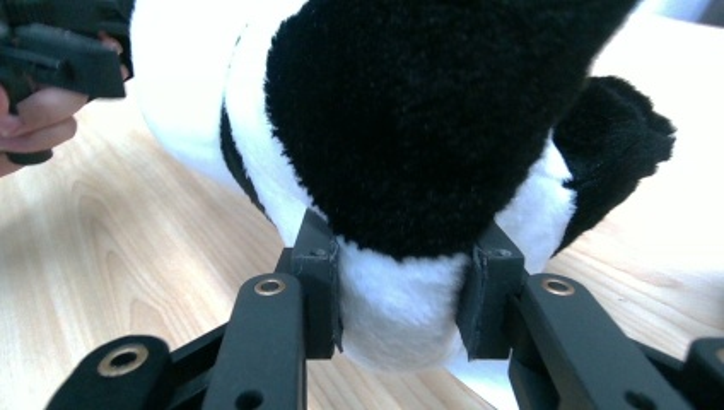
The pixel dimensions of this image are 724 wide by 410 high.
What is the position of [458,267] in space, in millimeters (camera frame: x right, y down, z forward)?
(22, 14, 85)

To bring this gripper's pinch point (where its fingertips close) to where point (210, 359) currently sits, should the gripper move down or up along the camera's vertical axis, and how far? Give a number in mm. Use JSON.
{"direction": "down", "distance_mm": 21}

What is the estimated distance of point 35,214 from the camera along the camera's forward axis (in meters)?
0.332

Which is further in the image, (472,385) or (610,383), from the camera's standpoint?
(472,385)

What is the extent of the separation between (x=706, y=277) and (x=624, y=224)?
4.3 cm

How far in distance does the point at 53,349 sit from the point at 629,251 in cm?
35.6

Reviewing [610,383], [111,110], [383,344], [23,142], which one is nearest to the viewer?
[610,383]

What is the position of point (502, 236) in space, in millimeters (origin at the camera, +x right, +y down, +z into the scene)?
(31, 7, 82)

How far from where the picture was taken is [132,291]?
0.839ft

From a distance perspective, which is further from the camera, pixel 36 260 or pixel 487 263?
pixel 36 260

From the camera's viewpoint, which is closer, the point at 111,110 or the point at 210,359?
the point at 210,359

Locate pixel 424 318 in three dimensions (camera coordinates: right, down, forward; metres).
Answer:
(0.018, 0.032, 0.105)

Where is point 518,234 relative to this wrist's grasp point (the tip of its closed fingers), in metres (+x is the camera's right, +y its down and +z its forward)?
(0.042, 0.003, 0.008)

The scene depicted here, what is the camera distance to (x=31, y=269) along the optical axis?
289mm

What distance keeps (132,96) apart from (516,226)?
467 mm

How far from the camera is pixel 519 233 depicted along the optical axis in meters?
0.120

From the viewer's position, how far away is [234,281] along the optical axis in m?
0.244

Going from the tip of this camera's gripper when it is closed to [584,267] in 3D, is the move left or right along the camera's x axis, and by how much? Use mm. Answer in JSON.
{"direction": "right", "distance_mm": 114}

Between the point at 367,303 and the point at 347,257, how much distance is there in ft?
0.055

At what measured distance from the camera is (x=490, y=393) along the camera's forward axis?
0.573 feet

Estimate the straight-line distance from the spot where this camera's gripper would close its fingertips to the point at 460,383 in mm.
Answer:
112

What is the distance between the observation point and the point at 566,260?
0.679ft

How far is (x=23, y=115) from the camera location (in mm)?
201

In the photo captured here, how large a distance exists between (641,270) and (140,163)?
395 mm

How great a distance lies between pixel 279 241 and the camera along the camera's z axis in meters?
0.256

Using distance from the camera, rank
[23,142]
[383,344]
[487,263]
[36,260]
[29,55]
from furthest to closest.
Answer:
[36,260], [23,142], [29,55], [383,344], [487,263]

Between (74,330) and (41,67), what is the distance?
0.174m
